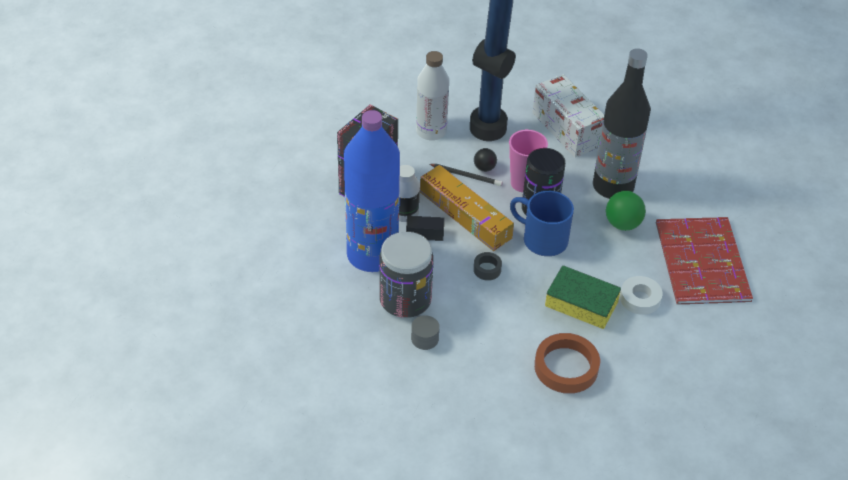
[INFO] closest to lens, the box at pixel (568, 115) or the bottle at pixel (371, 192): The bottle
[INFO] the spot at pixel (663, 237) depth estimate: 7.4 feet
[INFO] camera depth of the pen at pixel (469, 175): 7.7 feet
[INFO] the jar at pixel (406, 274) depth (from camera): 6.7 feet
